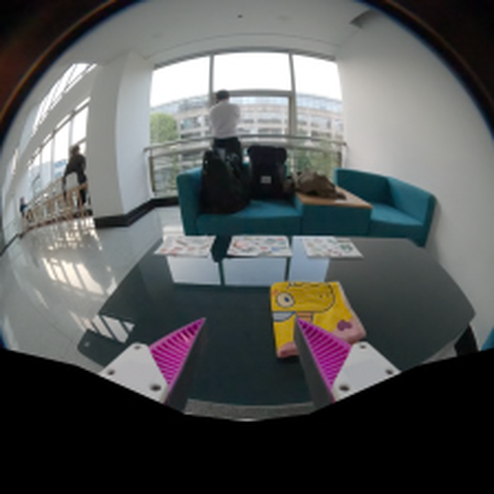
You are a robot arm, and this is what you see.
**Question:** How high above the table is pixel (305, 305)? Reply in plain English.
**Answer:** It's 2.5 cm up.

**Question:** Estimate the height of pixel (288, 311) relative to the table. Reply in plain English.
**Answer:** It's 2.2 cm up.

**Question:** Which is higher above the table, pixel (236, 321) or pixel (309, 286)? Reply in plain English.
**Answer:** It's pixel (309, 286).

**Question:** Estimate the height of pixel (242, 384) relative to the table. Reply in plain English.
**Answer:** It's 0.0 cm up.

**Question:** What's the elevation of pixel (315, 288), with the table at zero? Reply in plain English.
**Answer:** Its height is 3.4 cm.

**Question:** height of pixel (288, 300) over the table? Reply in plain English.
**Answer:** Its height is 2.7 cm.

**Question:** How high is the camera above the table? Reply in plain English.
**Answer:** It's 32.0 cm up.

